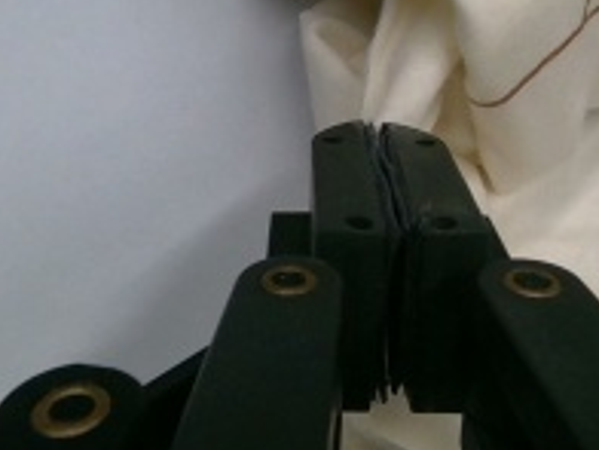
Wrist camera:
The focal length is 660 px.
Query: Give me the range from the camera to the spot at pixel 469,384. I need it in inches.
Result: 3.2 inches or so.
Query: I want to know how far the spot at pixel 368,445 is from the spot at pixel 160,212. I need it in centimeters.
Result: Around 6.3 centimeters, point to point.
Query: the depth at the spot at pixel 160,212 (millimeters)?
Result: 134 millimeters from the camera.
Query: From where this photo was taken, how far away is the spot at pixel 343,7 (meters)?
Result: 0.153 meters, roughly.
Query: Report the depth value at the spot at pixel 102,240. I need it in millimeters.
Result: 129 millimeters or so.
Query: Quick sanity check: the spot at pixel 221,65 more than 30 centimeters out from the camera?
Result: no
